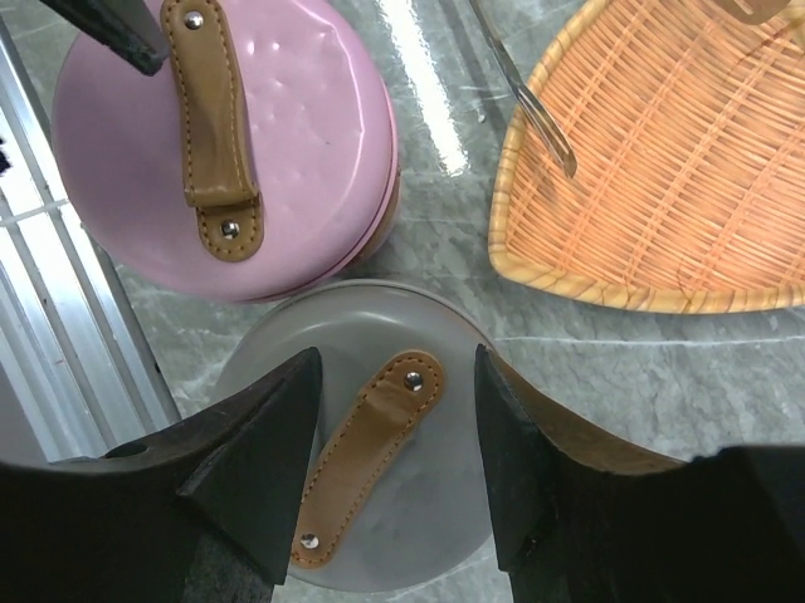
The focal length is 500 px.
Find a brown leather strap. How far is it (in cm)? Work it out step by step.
Location: (393, 402)
Endpoints: (330, 438), (381, 472)
Span in pixels = √((381 − 330)² + (472 − 438)²) = 61 px
Physical span ≈ 1.9 cm
Distance = focal length × physical span ÷ span in pixels = 500 × 1.9 ÷ 61 = 15.6 cm
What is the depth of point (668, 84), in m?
0.294
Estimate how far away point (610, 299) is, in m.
0.282
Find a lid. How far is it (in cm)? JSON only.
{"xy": [317, 101], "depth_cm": 14.8}
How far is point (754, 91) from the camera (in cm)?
28.8
